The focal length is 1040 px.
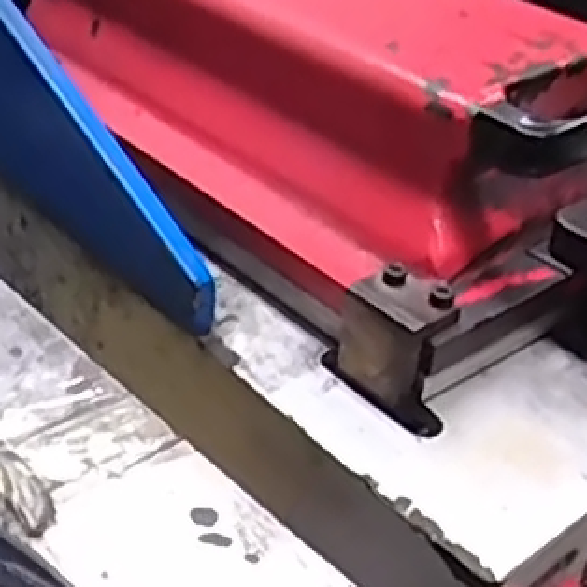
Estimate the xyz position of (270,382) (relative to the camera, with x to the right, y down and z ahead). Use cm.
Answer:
(-1.3, 4.7, 54.5)

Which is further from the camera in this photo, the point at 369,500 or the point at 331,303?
the point at 331,303

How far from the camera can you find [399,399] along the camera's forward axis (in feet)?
1.75

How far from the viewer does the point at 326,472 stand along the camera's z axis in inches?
20.24

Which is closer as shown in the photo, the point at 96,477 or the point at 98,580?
the point at 98,580

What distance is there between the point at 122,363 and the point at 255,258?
11.5 cm

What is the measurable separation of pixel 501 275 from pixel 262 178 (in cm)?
15.5

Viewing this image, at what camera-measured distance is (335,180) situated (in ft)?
1.97

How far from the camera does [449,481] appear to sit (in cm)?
49.9

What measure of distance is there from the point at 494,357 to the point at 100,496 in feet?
0.77

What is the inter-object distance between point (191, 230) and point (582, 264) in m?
0.23

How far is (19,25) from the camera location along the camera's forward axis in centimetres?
62.3

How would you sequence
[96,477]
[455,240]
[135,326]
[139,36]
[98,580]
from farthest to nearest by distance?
[139,36], [135,326], [455,240], [96,477], [98,580]

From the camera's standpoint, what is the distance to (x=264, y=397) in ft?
1.77

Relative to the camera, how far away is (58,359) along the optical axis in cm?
55.4

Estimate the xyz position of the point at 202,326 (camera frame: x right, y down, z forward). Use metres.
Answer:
(-0.050, 0.018, 0.572)

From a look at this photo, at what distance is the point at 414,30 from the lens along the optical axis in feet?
1.95

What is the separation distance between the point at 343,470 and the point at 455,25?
0.895 feet

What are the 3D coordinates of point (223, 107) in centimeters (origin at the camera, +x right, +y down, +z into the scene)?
(-4.5, -11.7, 66.0)

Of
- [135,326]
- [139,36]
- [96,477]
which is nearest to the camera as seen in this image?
[96,477]

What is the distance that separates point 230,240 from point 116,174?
8.0cm

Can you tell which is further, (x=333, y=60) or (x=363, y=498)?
(x=333, y=60)

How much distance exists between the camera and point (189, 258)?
56.7 centimetres
